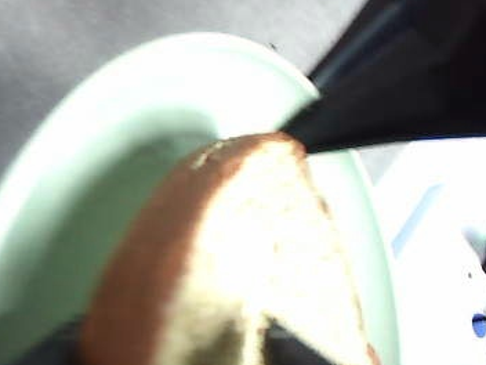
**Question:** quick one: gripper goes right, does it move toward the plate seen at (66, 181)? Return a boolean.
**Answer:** false

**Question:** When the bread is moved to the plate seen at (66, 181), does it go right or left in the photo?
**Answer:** left

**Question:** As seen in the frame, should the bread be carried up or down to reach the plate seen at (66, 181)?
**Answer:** up

